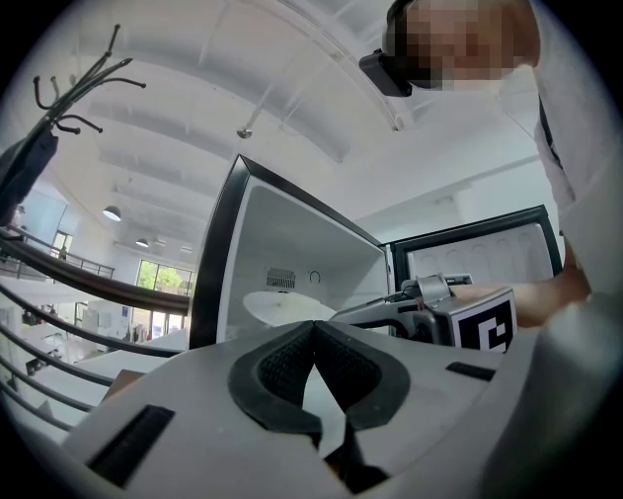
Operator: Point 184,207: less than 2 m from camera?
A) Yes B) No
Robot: B) No
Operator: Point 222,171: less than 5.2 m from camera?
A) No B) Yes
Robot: B) Yes
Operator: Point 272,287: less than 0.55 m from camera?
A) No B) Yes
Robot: B) Yes
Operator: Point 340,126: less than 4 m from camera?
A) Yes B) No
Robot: A) Yes
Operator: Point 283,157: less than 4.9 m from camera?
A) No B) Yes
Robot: B) Yes
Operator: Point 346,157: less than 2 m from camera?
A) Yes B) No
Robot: B) No
